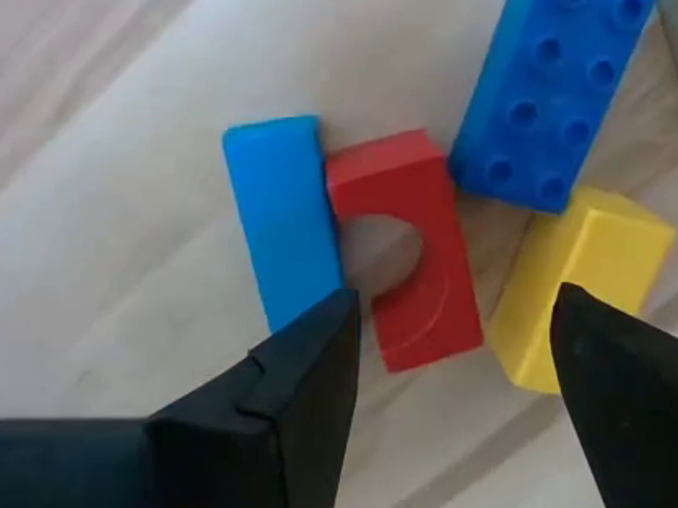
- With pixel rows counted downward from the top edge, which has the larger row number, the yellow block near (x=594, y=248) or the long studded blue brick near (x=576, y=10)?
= the yellow block
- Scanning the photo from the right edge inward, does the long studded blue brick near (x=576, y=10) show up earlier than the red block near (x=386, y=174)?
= yes
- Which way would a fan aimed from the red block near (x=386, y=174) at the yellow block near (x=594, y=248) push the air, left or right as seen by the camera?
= right
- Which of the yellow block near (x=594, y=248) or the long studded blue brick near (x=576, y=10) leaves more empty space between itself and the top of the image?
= the yellow block
